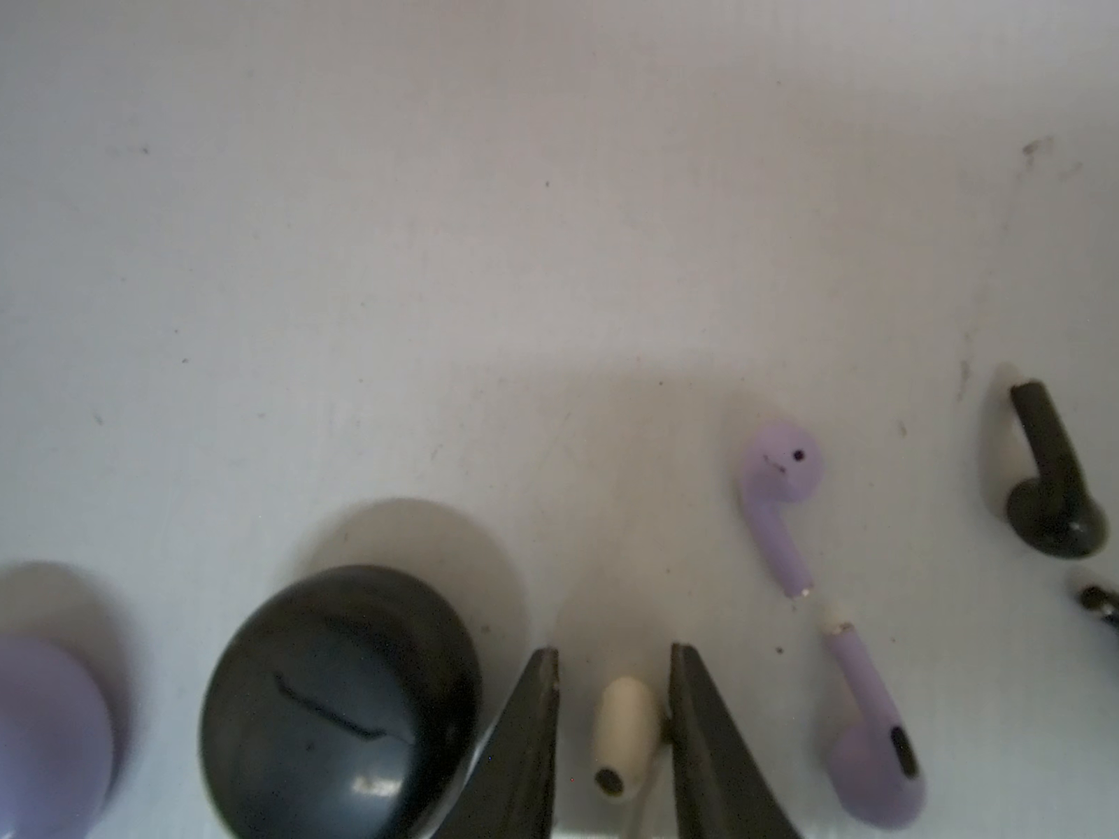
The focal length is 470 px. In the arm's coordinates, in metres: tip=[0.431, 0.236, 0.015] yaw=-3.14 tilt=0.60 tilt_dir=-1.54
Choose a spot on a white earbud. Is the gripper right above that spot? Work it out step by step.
White earbud: pixel (626, 726)
Where the gripper would land: (609, 667)
Gap right in the picture ~ 0.003 m
Gap up in the picture ~ -0.009 m
Picture right, in the arm's axes = (cos(yaw), sin(yaw)) = (cos(-3.14), sin(-3.14)) = (-1.000, -0.002)
Picture up, in the arm's axes = (-sin(yaw), cos(yaw)) = (0.002, -1.000)
Move = gap right * picture right + gap up * picture up = 0.003 * (-1.000, -0.002) + (-0.009) * (0.002, -1.000) = (-0.003, 0.009) m
Goal = tip + move = (0.431, 0.236) + (-0.003, 0.009) = (0.428, 0.245) m
Distance to move = sqrt((-0.003)**2 + 0.009**2) = 0.009 m
Lined up (within 0.02 m)? 0.009 < 0.02, so yes
